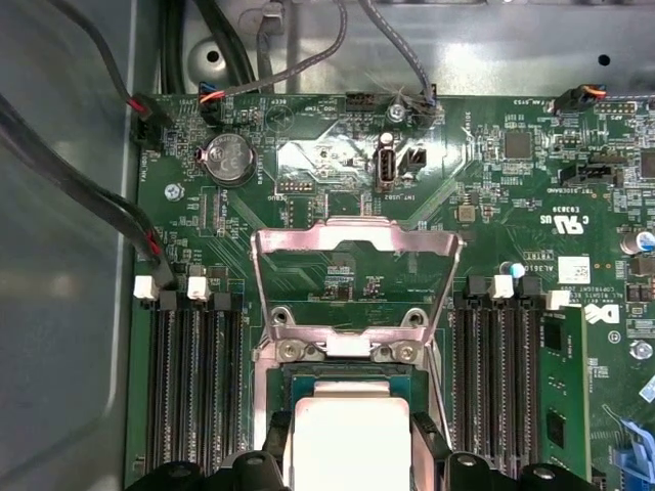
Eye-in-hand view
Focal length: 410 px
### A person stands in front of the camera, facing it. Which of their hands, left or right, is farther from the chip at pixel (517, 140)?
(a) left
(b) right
b

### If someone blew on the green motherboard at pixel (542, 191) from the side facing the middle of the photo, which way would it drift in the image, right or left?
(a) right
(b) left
a

